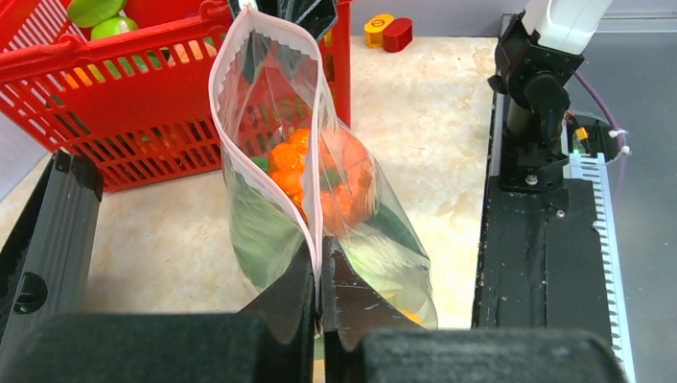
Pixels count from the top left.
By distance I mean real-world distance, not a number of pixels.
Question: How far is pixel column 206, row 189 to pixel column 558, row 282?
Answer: 17.5 inches

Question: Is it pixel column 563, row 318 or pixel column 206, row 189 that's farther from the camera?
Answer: pixel column 206, row 189

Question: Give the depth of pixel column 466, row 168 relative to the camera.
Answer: 21.2 inches

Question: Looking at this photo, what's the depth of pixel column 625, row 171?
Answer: 19.5 inches

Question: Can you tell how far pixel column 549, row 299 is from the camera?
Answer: 16.1 inches

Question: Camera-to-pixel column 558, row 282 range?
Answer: 16.5 inches

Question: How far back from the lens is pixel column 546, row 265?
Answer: 17.1 inches

